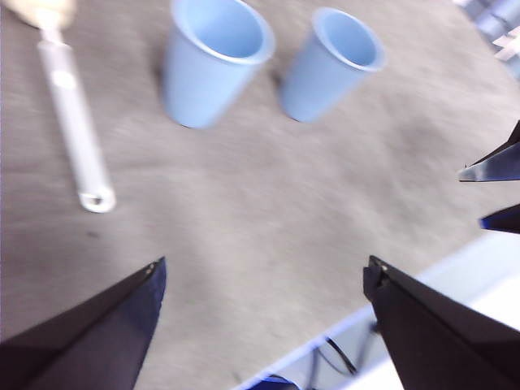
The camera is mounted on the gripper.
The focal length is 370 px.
Fingertips to the cup at (304, 89): how far?
About 12.6in.
Euclidean distance, fingertips → the grey handle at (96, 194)?
About 8.5in.
